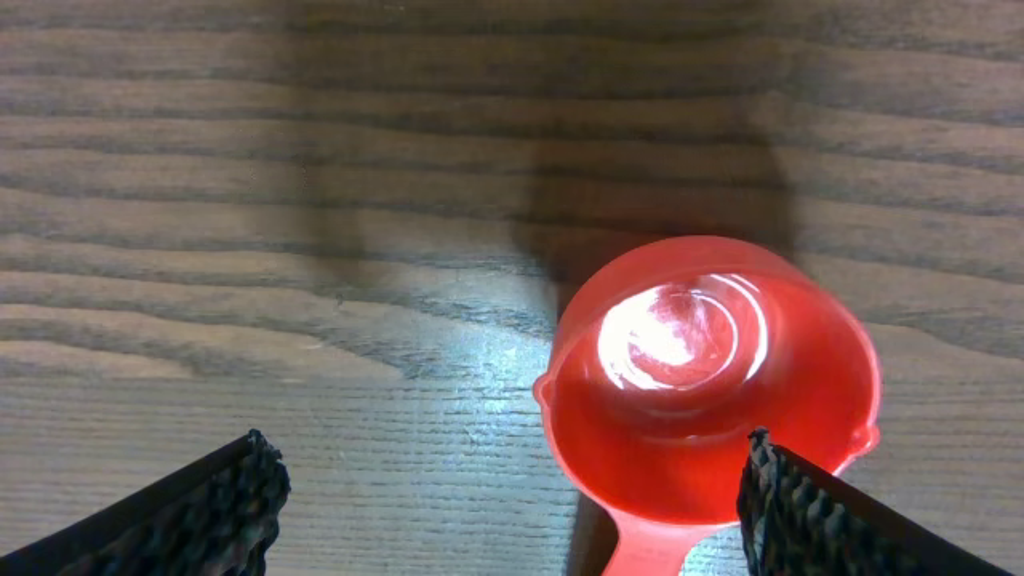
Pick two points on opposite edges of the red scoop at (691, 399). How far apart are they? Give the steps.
Actual size ≈ 6.4 cm
Edge pixels: (586, 495), (817, 285)
Size in the image = √((817 − 586)² + (495 − 285)²) = 312 px
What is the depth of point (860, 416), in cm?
10.3
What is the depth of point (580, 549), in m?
0.15
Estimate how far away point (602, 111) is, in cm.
11.6
